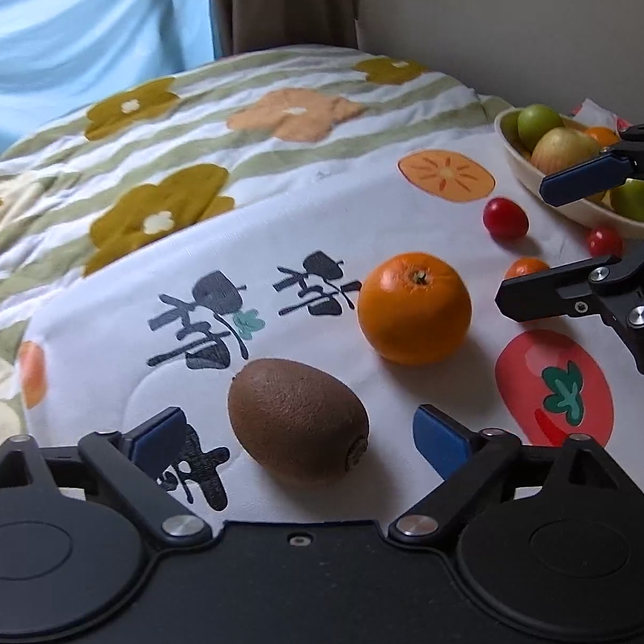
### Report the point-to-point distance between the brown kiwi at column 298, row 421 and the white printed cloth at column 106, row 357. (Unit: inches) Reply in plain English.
The brown kiwi and the white printed cloth are 5.2 in apart.

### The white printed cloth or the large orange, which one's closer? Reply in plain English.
Measured from the camera, the closer of the large orange and the white printed cloth is the large orange.

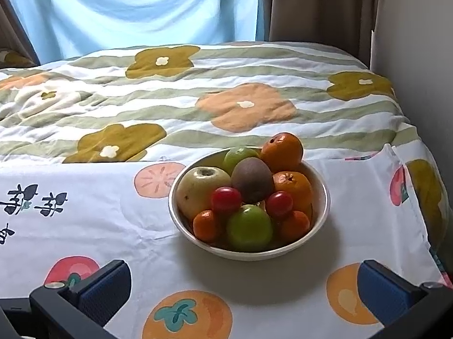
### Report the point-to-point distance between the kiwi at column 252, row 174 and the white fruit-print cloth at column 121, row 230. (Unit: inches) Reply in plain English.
The kiwi and the white fruit-print cloth are 7.3 in apart.

